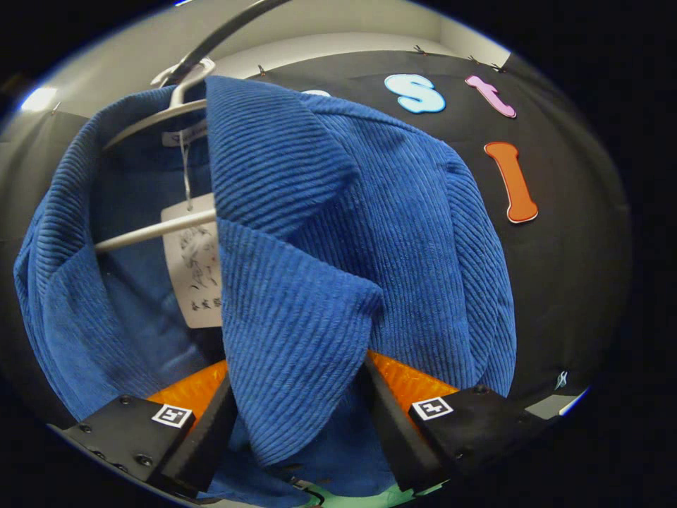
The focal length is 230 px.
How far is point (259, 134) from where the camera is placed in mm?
83

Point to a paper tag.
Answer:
(192, 267)

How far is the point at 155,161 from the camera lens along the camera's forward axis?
0.118m

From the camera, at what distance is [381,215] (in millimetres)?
122

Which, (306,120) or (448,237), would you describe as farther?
(448,237)

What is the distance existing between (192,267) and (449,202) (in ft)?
0.568

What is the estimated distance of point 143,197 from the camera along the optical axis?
0.375 feet

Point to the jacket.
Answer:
(335,233)

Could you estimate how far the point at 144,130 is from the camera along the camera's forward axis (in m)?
0.099

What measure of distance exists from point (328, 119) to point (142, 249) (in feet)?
0.522

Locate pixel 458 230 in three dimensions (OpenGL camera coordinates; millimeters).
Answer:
(78, 17, -131)

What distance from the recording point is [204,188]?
0.132m

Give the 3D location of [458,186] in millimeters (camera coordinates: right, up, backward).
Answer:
(84, 51, -134)

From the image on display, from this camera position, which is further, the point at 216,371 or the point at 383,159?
the point at 383,159

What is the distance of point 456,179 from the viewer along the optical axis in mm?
136

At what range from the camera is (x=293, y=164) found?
8.8 cm

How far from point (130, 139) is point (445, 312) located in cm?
26.4

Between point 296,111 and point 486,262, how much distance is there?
154mm

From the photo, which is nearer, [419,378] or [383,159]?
[419,378]
